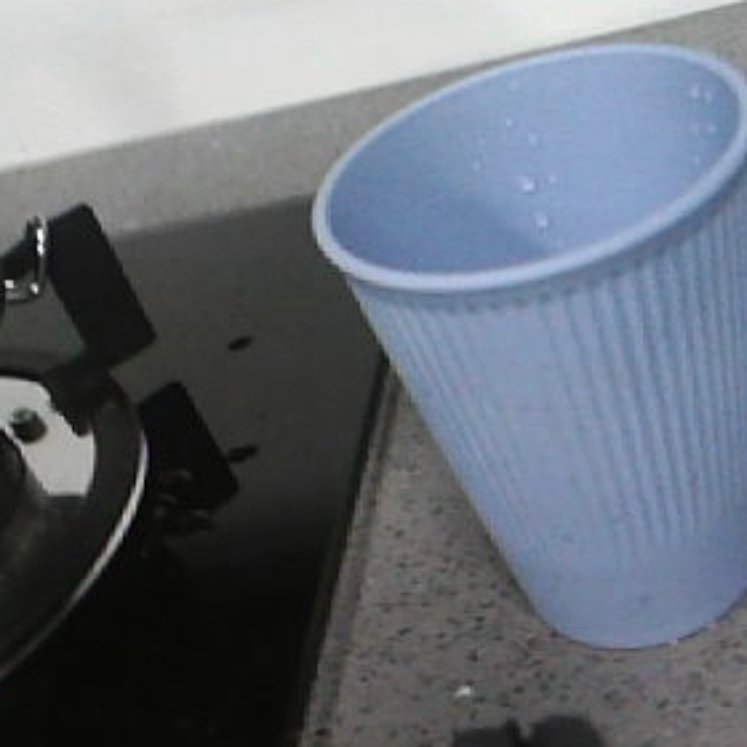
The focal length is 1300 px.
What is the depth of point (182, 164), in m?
0.54
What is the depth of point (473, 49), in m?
0.55
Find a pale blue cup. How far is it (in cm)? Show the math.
Position in the image: (542, 233)
Edge pixels: (532, 58), (543, 618)
Span in the image = sqrt((543 - 532)**2 + (618 - 58)**2) = 560 px
Real span ~ 11.8 cm
Depth = focal length * real span / span in the image = 1300 * 11.8 / 560 = 27.4 cm
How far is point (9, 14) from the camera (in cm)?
54.2
